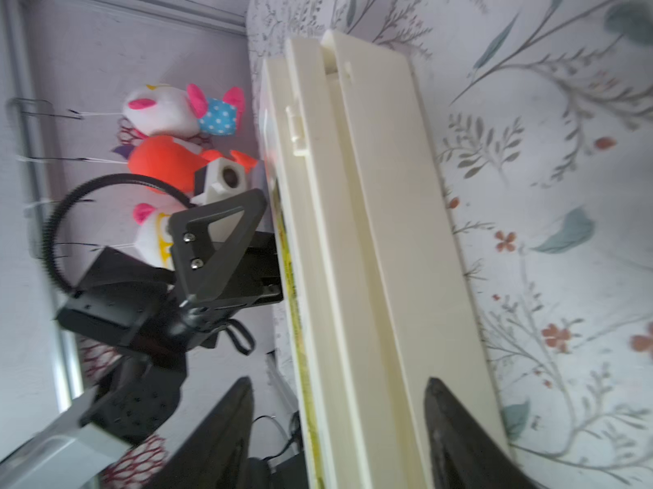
From the lens, the spot at x=398, y=316 is about fourteen centimetres away.
Looking through the camera, the spot at x=310, y=256 is about fifteen centimetres away.
In this image, the depth of the spot at x=25, y=93 is roughly forty-seven centimetres.
In the real scene, the spot at x=404, y=472 and the spot at x=320, y=254 are separated by eleven centimetres, point to point.
The spot at x=404, y=472 appears at a camera distance of thirteen centimetres.
In this image, the depth of the spot at x=507, y=204 is roughly fourteen centimetres.
